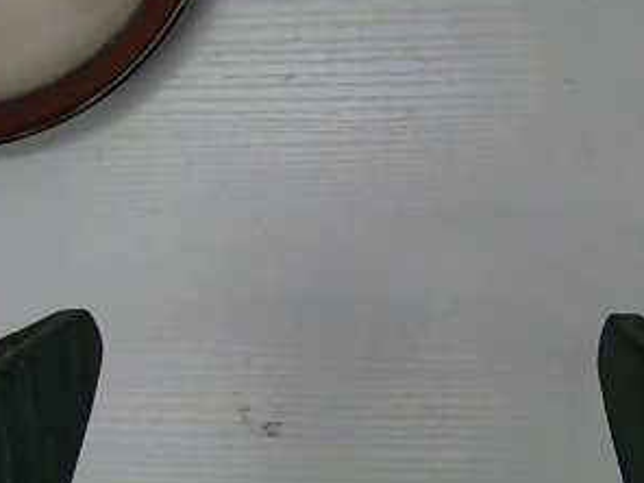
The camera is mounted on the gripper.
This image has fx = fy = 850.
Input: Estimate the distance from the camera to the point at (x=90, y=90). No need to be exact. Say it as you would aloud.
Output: Two hundred ninety-three millimetres.
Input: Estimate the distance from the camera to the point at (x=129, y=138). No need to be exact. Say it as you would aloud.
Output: Three hundred twelve millimetres.
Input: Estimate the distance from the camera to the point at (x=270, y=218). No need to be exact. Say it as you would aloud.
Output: Three hundred thirteen millimetres.
